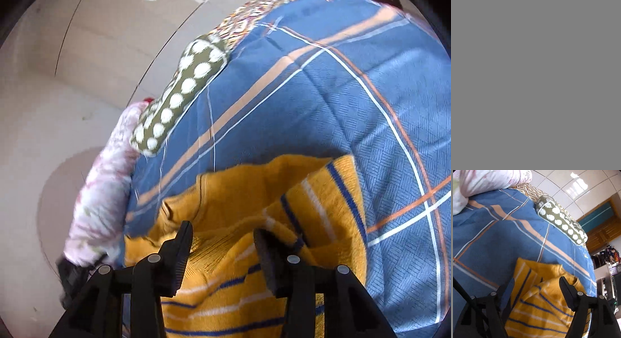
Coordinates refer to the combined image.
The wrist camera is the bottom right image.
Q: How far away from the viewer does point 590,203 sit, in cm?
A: 136.4 cm
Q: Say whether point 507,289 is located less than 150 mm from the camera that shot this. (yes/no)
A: yes
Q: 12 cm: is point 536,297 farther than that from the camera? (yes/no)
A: yes
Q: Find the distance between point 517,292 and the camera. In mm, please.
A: 148 mm
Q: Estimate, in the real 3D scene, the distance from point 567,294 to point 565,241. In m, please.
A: 0.396 m
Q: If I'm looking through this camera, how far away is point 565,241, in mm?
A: 433 mm
